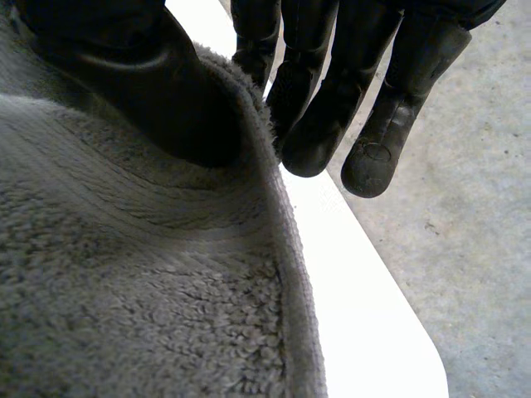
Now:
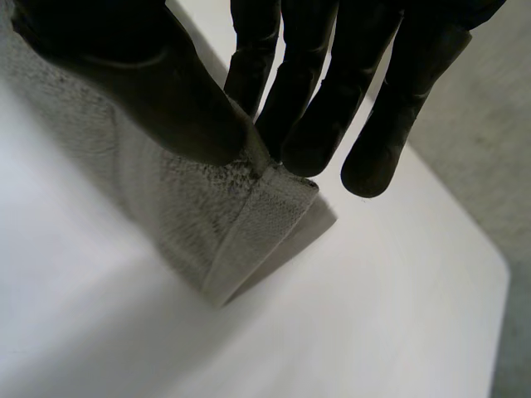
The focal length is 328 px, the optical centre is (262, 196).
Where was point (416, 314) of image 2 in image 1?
out of view
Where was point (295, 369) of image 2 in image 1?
out of view
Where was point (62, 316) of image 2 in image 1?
out of view
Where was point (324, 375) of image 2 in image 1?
out of view
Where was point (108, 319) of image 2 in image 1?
out of view
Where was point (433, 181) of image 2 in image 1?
[379, 262]
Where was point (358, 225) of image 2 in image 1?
[328, 346]
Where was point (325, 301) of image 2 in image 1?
out of view
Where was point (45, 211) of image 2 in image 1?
out of view
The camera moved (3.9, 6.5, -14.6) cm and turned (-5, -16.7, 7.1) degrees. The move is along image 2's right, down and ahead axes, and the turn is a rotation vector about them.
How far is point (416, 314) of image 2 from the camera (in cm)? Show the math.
Same point in image 1: out of view, so can't triangulate
Depth ≈ 40.1 cm
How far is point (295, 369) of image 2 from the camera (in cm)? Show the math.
Same point in image 1: out of view, so can't triangulate
Depth ≈ 27.6 cm
